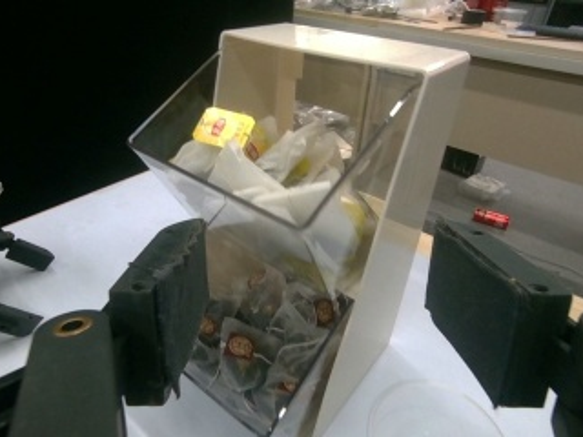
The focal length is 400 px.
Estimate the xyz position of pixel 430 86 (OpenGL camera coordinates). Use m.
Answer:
(0.066, 0.063, -0.190)

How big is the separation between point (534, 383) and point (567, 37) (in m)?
1.72

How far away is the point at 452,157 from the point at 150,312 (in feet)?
7.30

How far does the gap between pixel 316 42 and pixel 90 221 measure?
15.45 inches

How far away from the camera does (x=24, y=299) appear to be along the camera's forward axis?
0.38m

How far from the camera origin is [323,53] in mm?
211

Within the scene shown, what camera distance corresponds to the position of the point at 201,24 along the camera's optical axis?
118.9cm

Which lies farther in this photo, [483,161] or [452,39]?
[483,161]

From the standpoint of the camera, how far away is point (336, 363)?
24.8 centimetres

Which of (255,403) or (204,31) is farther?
(204,31)

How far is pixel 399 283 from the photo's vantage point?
302mm

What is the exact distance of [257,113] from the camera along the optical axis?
0.29m

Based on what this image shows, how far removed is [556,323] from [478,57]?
5.078 feet

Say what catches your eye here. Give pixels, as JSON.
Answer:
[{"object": "dispenser box", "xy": [325, 226]}]

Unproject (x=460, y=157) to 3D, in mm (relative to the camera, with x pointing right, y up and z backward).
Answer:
(870, 315, -2062)

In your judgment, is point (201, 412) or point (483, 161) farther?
point (483, 161)

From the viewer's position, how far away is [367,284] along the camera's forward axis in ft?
0.77

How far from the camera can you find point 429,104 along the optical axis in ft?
0.65
